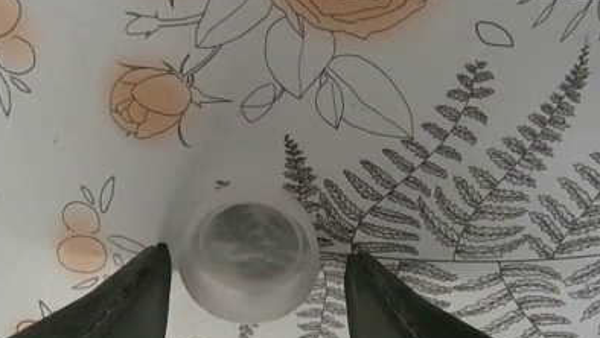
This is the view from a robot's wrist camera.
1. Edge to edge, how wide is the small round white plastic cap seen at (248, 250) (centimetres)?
3.4 centimetres.
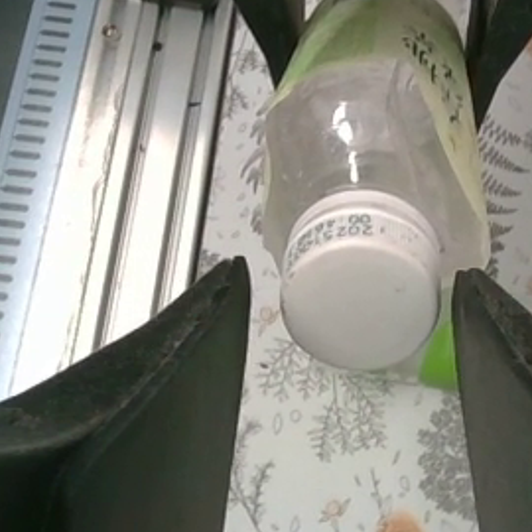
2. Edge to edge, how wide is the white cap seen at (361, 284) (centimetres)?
2.8 centimetres.
